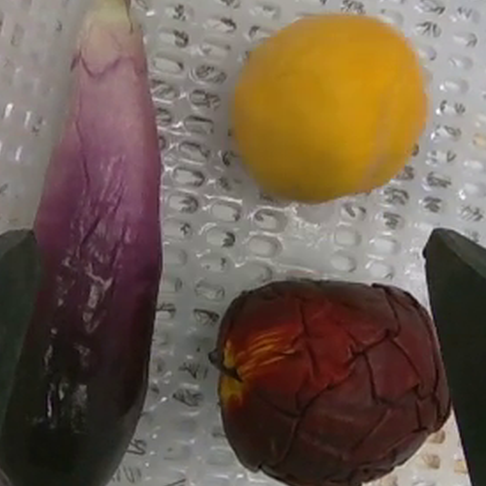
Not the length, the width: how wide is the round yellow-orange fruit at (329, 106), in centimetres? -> 6.2cm
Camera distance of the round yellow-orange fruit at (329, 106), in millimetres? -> 203mm
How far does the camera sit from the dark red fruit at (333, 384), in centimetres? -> 18.7cm
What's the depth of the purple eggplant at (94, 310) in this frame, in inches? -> 7.5in
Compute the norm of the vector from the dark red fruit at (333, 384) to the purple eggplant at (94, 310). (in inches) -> 2.7in
